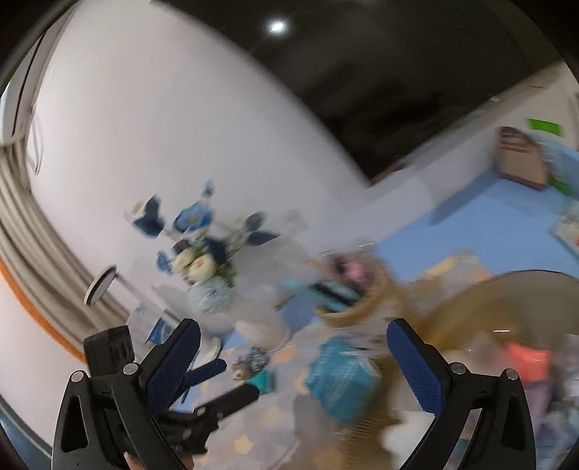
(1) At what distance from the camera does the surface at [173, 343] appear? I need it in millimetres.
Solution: approximately 80 mm
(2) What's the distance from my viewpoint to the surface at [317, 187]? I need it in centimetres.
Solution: approximately 42.0 cm
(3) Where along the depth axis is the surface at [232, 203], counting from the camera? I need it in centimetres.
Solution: approximately 46.2 cm
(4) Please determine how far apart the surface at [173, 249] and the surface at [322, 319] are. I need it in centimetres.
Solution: approximately 39.5 cm
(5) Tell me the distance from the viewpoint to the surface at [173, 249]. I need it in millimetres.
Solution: approximately 468 mm
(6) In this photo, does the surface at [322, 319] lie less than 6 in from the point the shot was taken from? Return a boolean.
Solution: false
